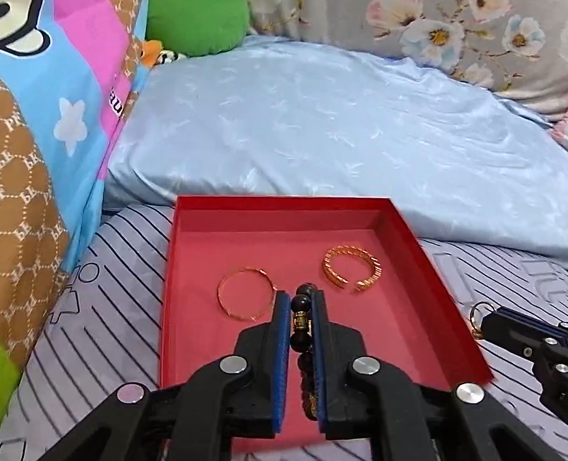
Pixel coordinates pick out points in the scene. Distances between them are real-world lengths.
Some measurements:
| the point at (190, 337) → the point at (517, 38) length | 126.6 centimetres |
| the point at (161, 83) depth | 58.8 centimetres |
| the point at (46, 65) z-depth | 24.8 centimetres |
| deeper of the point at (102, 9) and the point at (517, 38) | the point at (517, 38) |
